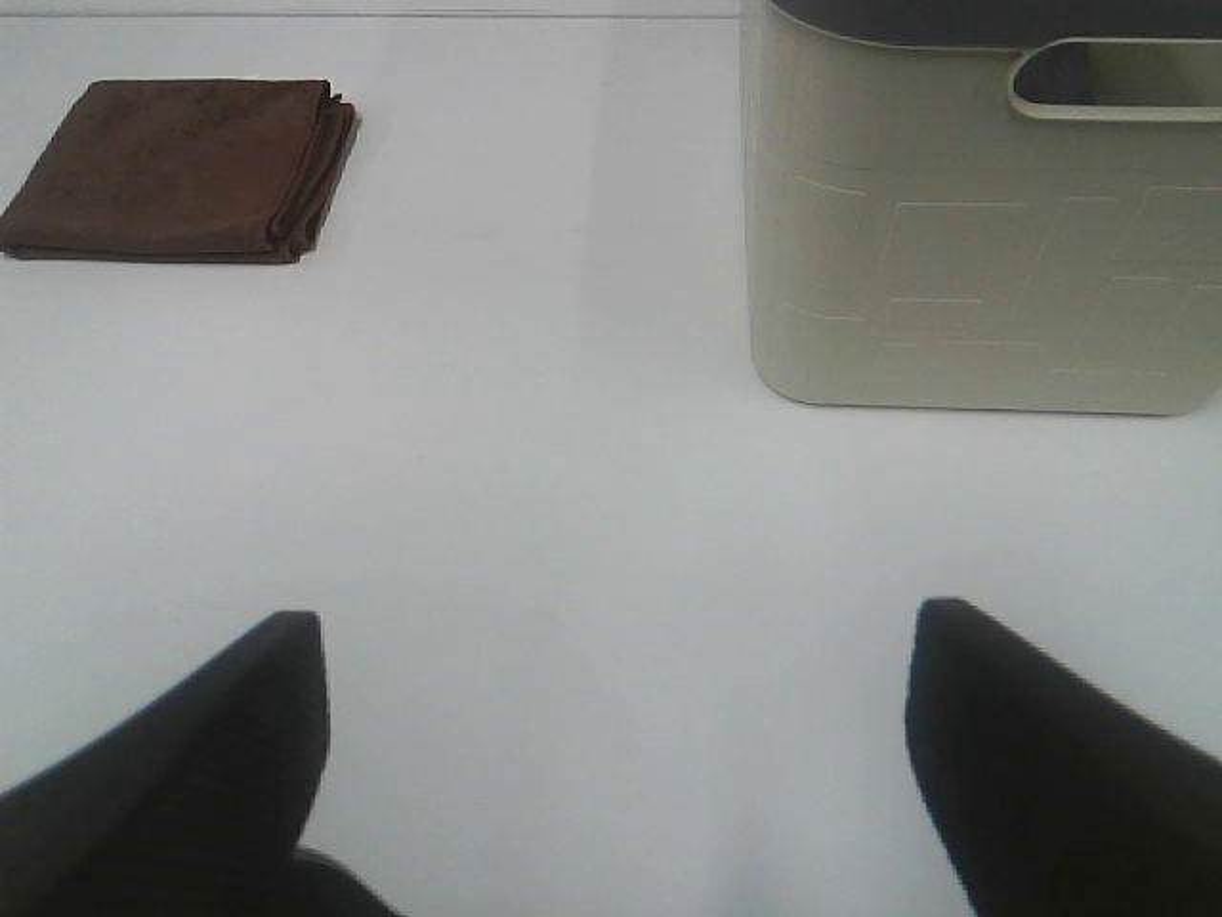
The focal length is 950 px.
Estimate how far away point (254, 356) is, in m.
0.49
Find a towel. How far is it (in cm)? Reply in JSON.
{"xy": [159, 170], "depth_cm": 55.7}
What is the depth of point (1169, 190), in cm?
33.9
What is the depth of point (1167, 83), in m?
0.45
